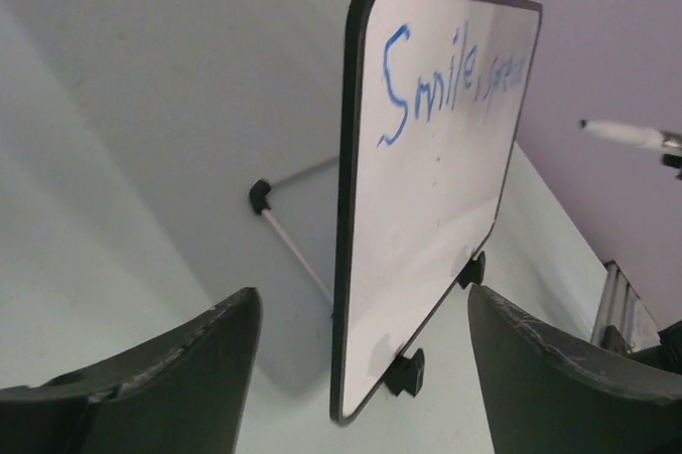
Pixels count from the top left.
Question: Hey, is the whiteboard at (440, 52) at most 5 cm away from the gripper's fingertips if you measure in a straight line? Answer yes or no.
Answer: no

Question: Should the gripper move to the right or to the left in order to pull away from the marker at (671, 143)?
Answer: left

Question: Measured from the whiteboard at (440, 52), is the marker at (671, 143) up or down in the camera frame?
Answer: down

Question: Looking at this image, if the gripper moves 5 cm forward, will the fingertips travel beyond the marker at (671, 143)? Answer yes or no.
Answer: no

